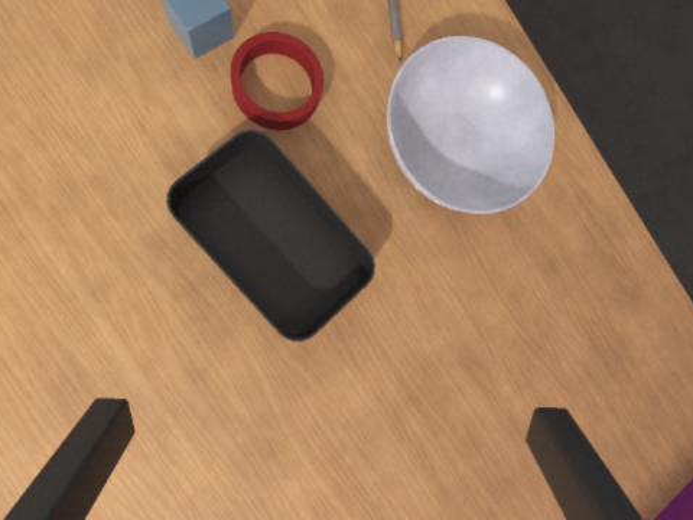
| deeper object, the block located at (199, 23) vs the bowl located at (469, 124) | bowl |
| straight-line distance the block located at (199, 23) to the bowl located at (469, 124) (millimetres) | 305 |
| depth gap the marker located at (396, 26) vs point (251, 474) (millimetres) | 65 |
